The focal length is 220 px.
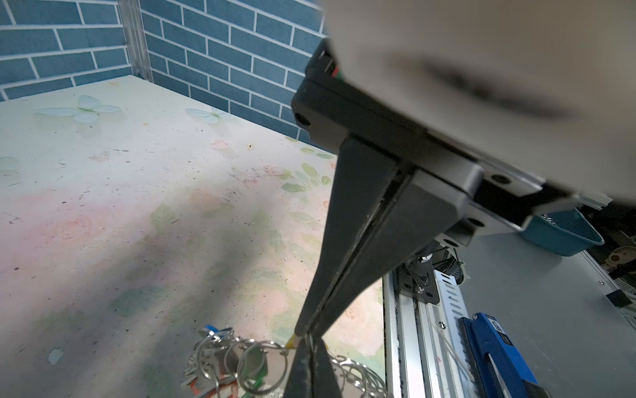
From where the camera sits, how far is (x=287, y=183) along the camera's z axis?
1.466 ft

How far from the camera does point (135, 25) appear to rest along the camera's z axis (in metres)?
0.563

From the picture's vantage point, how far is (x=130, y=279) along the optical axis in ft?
0.817

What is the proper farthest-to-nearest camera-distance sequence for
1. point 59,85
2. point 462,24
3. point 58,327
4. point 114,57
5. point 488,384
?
point 114,57 → point 59,85 → point 488,384 → point 58,327 → point 462,24

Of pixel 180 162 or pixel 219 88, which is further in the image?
pixel 219 88

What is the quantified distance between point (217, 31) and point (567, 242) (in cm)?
94.0

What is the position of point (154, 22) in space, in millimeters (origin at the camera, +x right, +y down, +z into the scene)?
(-391, -463, 564)

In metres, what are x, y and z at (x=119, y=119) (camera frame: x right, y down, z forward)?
(-0.378, -0.183, 0.445)

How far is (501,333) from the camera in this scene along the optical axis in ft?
0.923

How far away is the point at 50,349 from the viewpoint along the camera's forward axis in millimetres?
192

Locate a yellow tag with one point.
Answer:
(292,341)

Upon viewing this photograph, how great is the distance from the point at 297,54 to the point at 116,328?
58.7cm

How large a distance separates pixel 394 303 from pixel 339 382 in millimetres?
236

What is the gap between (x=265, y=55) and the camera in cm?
55.2

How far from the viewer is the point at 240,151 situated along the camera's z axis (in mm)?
479

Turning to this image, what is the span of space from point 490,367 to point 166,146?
601mm

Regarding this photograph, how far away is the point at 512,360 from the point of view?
25.2cm

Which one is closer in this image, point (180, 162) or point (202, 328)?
point (202, 328)
